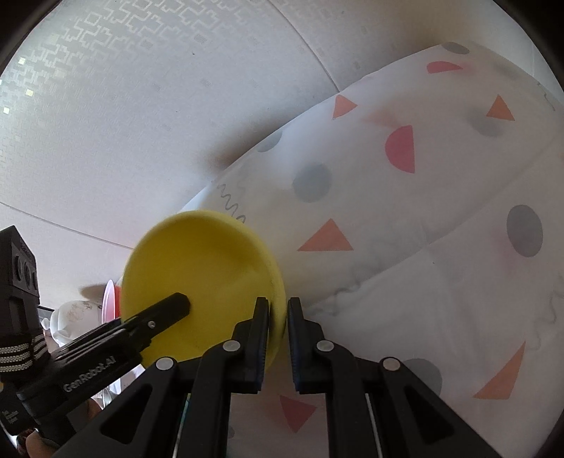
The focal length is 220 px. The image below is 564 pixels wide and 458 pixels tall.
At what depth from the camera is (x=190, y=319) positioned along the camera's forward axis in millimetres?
142

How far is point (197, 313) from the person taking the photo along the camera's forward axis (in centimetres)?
14.4

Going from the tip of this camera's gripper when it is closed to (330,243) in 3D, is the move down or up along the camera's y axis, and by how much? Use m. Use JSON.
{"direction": "up", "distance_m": 0.037}

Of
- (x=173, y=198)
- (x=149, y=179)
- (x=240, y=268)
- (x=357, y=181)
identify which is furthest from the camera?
(x=173, y=198)

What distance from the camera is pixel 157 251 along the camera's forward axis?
0.13m

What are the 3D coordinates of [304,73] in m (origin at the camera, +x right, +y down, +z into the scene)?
(0.026, -0.164, 0.158)

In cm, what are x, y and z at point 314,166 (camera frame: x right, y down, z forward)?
(2.5, -5.3, 13.7)

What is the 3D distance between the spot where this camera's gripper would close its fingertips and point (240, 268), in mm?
33

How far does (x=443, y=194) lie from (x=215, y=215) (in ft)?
0.40

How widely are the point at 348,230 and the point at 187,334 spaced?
12.8 centimetres

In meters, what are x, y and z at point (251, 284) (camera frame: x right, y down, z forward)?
(-0.016, 0.025, 0.135)

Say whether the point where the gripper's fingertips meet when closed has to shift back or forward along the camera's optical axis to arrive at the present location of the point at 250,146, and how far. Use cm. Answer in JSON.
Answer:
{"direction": "forward", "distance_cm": 9.0}

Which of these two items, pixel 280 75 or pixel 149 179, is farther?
pixel 149 179

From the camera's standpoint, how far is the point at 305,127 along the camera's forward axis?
15.3cm

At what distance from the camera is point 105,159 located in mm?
167

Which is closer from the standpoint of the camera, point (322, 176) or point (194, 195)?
point (322, 176)

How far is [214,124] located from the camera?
18.6 cm

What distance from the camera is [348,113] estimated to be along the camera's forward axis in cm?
13.0

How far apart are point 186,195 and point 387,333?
256 millimetres

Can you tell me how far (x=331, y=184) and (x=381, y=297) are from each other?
0.07m

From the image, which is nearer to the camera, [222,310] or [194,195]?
[222,310]

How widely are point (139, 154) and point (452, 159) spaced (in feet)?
0.87

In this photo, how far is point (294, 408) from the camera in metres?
0.10

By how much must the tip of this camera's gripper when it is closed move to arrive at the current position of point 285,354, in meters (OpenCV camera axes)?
(0.004, 0.027, -0.014)

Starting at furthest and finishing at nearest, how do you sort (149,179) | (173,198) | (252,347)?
1. (173,198)
2. (149,179)
3. (252,347)

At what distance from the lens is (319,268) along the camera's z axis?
11.6 cm

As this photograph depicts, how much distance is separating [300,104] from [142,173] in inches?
7.41
